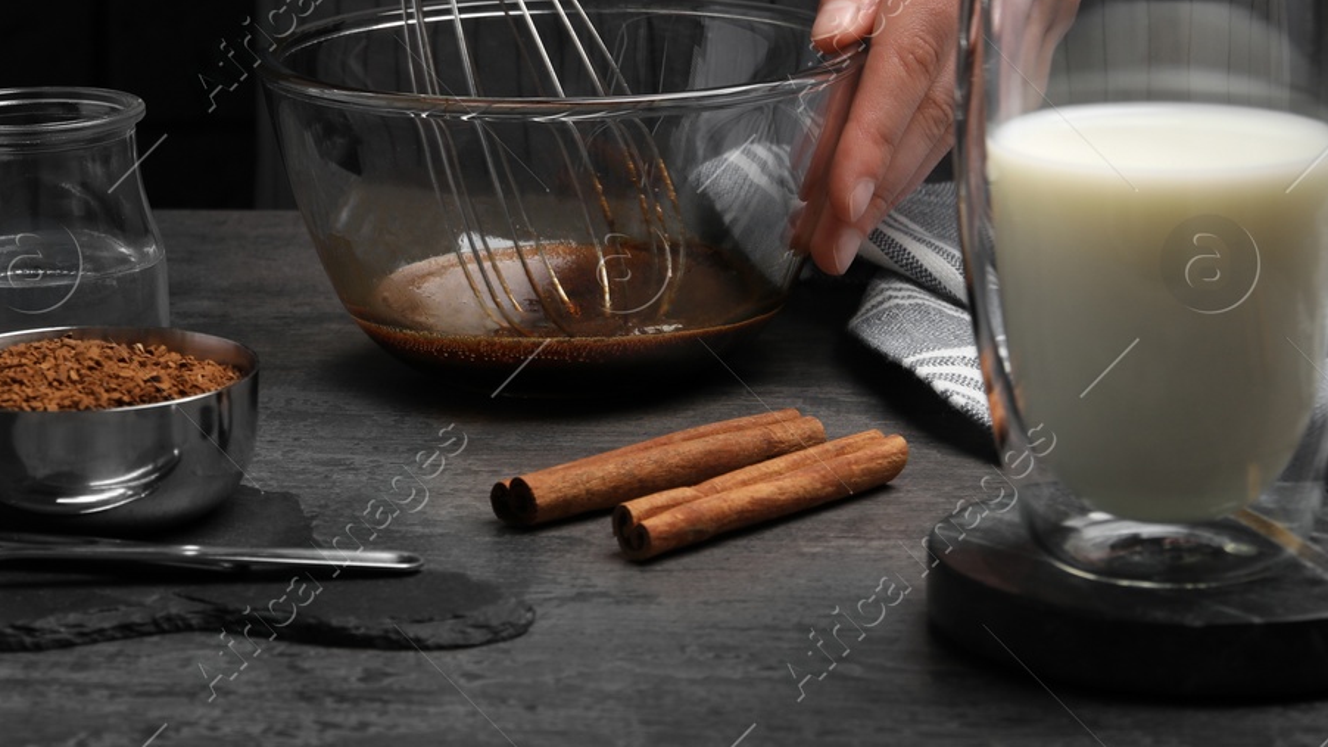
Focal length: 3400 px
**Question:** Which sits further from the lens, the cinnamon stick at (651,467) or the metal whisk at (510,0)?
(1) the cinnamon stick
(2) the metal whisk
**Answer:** (2) the metal whisk

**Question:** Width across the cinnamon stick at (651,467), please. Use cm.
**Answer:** 1.2 centimeters

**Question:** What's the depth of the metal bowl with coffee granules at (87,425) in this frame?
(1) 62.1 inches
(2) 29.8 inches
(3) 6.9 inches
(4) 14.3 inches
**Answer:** (2) 29.8 inches

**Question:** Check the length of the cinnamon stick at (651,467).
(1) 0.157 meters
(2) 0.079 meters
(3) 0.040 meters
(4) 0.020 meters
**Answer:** (2) 0.079 meters

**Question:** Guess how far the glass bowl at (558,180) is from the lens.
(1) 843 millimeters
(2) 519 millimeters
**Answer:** (1) 843 millimeters

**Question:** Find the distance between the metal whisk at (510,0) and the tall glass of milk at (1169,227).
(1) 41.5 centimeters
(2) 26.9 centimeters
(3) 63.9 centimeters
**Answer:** (2) 26.9 centimeters

